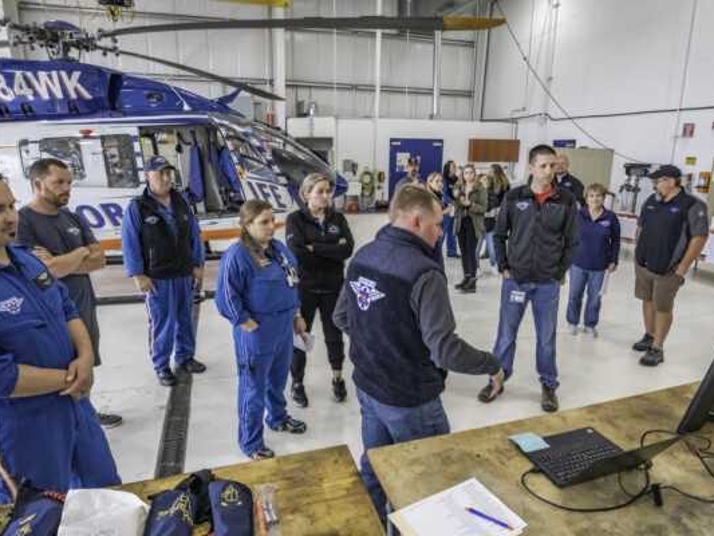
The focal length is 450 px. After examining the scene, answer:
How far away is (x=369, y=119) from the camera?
545 inches

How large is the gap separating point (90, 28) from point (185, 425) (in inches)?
566

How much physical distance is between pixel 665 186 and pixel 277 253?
11.0 ft

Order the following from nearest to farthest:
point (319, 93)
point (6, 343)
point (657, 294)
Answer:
1. point (6, 343)
2. point (657, 294)
3. point (319, 93)

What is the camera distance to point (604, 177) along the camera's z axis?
10580mm

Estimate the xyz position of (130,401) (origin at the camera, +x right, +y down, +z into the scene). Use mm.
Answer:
(-1722, 1016, 3513)

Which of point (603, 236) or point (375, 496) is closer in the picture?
point (375, 496)

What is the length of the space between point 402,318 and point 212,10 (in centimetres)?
1493

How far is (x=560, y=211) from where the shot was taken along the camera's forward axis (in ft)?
10.2

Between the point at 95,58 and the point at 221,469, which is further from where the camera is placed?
the point at 95,58

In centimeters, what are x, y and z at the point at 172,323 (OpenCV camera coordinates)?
(-148, 45, 369)

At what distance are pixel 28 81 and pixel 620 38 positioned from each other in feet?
37.6

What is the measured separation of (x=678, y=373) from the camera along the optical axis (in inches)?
154

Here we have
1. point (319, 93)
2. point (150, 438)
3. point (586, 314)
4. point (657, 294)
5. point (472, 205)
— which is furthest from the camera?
point (319, 93)

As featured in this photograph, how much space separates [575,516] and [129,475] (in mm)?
2485

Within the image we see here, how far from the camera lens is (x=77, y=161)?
5.61 meters

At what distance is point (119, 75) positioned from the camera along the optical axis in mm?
5681

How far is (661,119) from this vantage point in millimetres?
9386

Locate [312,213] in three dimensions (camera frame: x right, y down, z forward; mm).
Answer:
(-306, -379, 3170)

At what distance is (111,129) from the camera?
219 inches

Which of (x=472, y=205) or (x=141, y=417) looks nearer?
(x=141, y=417)

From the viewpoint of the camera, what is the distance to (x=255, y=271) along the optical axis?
8.34ft

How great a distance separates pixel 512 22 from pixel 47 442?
1618 cm
